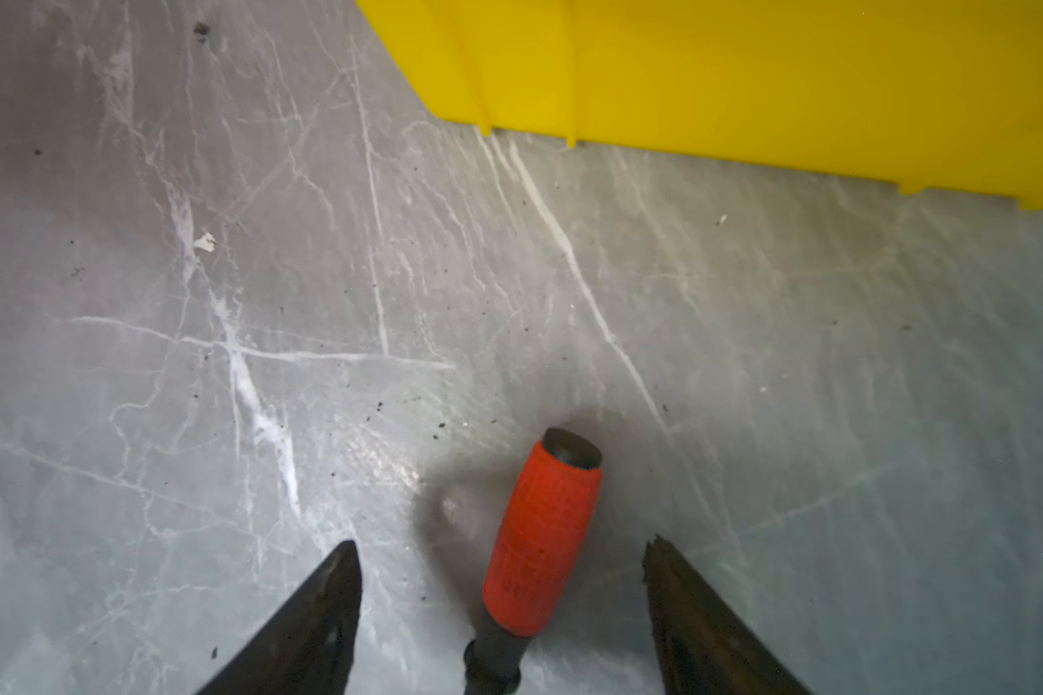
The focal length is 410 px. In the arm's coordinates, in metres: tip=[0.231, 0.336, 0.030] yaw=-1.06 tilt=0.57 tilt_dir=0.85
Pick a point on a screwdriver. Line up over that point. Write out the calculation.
Screwdriver: at (542, 535)
Going straight down, the gripper lands at: (502, 562)
Offset right in the image: about 0.010 m
Offset up in the image: about 0.007 m
Image right, in the arm's axes = (cos(yaw), sin(yaw)) = (cos(-1.06), sin(-1.06)) = (0.489, -0.872)
Image up, in the arm's axes = (-sin(yaw), cos(yaw)) = (0.872, 0.489)
Move = offset right * image right + offset up * image up = 0.010 * (0.489, -0.872) + 0.007 * (0.872, 0.489) = (0.011, -0.005) m
Target = tip + move = (0.231, 0.336) + (0.011, -0.005) = (0.242, 0.331) m
Length of the move = sqrt(0.011^2 + (-0.005)^2) = 0.012 m
Lined up before moving (within 0.02 m)? 0.012 < 0.02, so yes
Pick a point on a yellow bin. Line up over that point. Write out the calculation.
Yellow bin: at (752, 60)
Going straight down, the gripper lands at: (502, 562)
Offset right in the image: about 0.047 m
Offset up in the image: about 0.090 m
Image right, in the arm's axes = (cos(yaw), sin(yaw)) = (cos(-1.06), sin(-1.06)) = (0.489, -0.872)
Image up, in the arm's axes = (-sin(yaw), cos(yaw)) = (0.872, 0.489)
Move = offset right * image right + offset up * image up = 0.047 * (0.489, -0.872) + 0.090 * (0.872, 0.489) = (0.101, 0.003) m
Target = tip + move = (0.231, 0.336) + (0.101, 0.003) = (0.332, 0.339) m
Length of the move = sqrt(0.101^2 + 0.003^2) = 0.101 m
Lined up before moving (within 0.02 m)? 0.101 >= 0.02, so no
